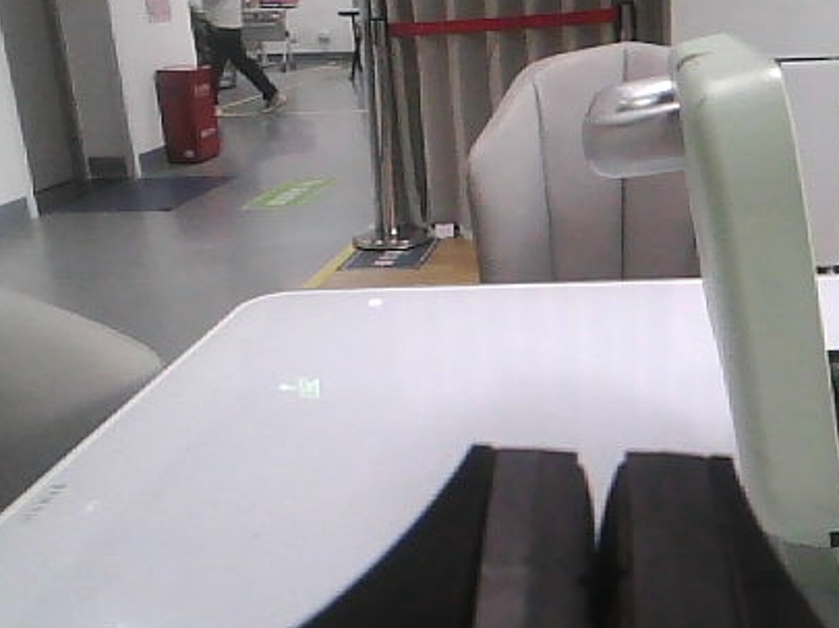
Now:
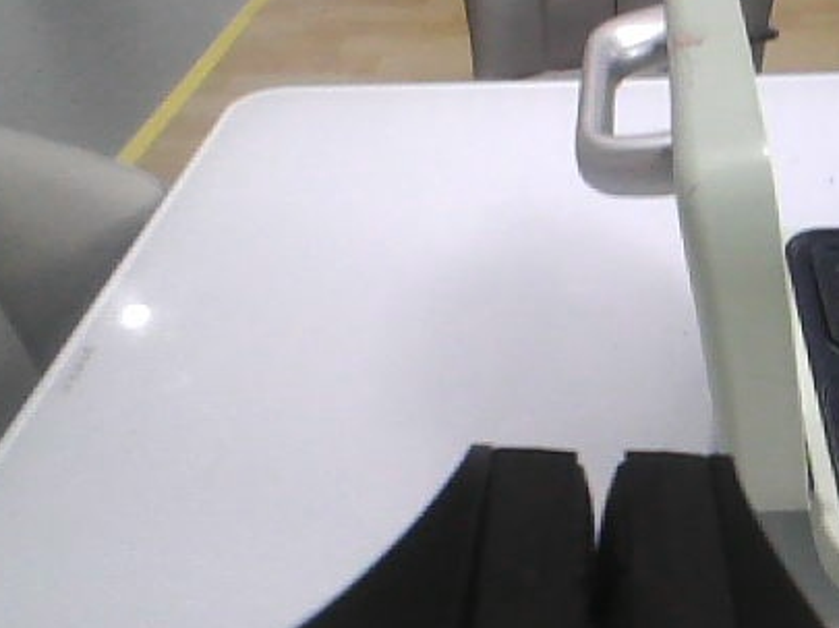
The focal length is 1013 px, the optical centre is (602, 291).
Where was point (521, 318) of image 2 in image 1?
hidden
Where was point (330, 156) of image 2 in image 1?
[337, 337]
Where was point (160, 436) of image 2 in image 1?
[122, 556]
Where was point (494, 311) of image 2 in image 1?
hidden
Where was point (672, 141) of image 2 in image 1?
[681, 102]
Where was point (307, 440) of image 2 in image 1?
[284, 558]
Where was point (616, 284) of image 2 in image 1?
[625, 428]
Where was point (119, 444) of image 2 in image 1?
[75, 564]
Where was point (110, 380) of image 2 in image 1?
[78, 510]
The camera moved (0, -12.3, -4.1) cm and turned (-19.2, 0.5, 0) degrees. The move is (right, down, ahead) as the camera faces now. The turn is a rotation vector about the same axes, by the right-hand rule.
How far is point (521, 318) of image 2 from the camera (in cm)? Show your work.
Match in image 1: hidden, so can't triangulate
Estimated depth ≈ 64.6 cm
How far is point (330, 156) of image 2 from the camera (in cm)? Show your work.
Match in image 1: (337, 337)
Lens distortion: small
With the camera's turn undone = (337, 337) rotated by (19.2, -0.5, 0) degrees = (316, -11)
Parallax in y = -11 − 156 = -167 px
Pixels from centre = -11 − 291 = -302 px
Depth = (focal length × move down − pixels from centre × move ahead) ÷ parallax = (1013 × (-12.3) − (-302) × (-4.1)) ÷ (-167) = (-12459.9 − 1238.2) ÷ (-167) = -13698.1 ÷ (-167) = 82.0 cm
